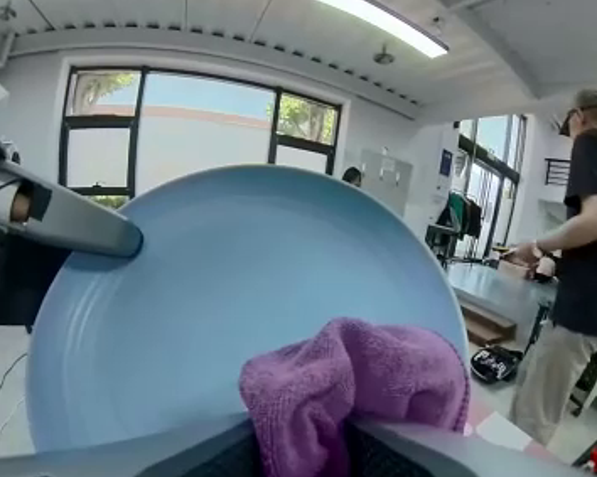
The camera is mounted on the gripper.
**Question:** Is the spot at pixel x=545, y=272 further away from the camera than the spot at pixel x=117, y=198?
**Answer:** yes

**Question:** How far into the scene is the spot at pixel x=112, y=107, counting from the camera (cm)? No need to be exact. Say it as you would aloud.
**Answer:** two hundred sixty-four centimetres

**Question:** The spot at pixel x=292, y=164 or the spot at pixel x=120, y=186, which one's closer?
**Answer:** the spot at pixel x=120, y=186

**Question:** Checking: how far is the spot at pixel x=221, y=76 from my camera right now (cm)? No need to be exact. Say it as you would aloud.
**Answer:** three hundred centimetres

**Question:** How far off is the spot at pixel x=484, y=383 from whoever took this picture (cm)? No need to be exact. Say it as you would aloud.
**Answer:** one hundred forty centimetres

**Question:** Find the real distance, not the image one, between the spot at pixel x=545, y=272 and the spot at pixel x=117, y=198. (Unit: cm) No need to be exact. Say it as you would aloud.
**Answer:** six hundred ninety-one centimetres

